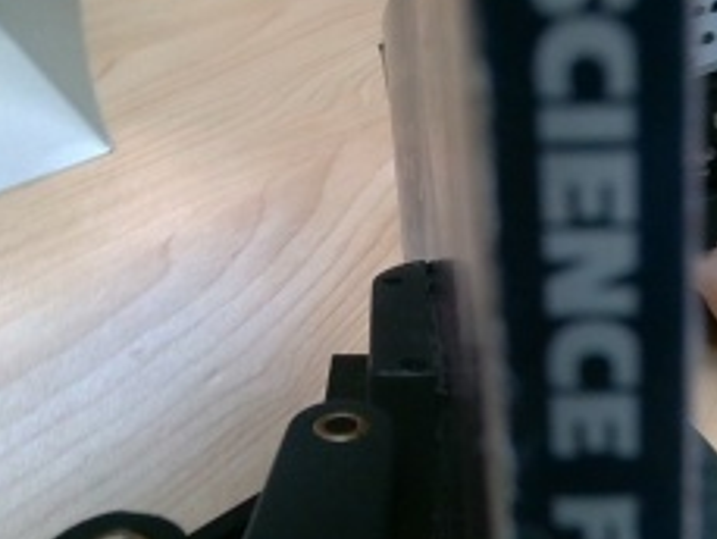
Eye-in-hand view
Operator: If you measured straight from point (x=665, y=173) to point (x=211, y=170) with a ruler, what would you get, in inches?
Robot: 11.0
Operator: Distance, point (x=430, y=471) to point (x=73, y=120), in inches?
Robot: 10.2
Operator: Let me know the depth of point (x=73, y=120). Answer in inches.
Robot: 11.4
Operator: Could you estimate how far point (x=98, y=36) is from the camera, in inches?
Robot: 12.9
